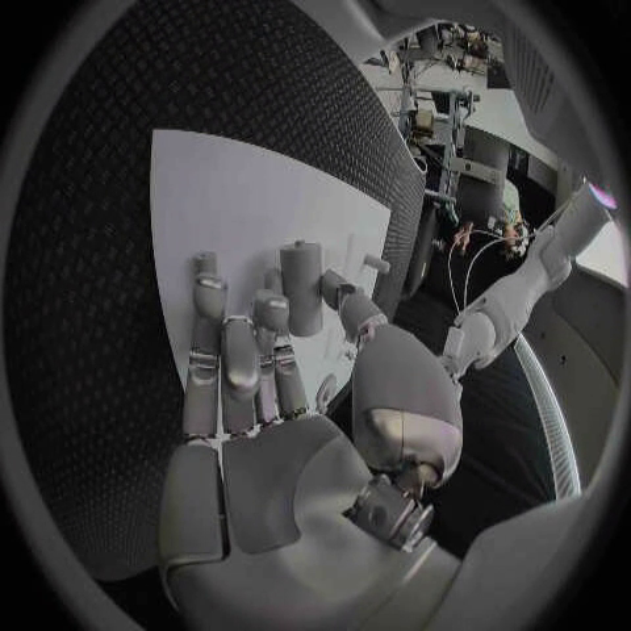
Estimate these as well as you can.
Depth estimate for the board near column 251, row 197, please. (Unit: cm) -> 11.7 centimetres
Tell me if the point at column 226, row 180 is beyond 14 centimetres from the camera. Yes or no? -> no
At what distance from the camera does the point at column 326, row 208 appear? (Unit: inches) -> 7.1 inches
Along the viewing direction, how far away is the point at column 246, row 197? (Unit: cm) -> 11.4 centimetres
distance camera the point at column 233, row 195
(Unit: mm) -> 106 millimetres
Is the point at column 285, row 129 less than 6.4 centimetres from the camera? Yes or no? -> no
